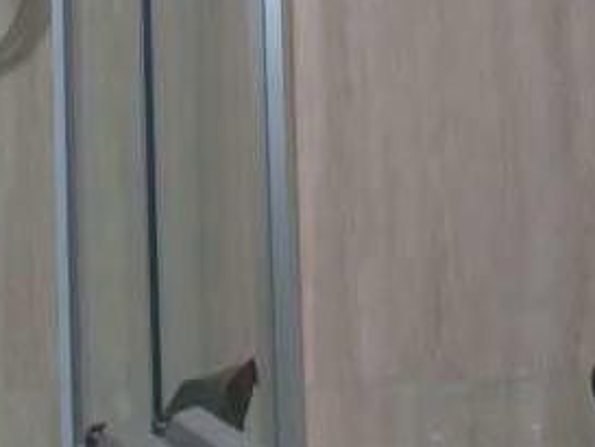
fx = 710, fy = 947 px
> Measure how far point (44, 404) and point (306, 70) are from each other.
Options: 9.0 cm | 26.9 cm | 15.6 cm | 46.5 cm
46.5 cm
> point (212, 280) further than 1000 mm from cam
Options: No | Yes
No
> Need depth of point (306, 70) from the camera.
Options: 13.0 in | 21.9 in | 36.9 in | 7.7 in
36.9 in
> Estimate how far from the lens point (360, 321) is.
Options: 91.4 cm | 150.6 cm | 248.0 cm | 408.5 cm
91.4 cm
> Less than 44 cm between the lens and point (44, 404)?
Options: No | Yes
No
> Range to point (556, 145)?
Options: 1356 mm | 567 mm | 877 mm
877 mm
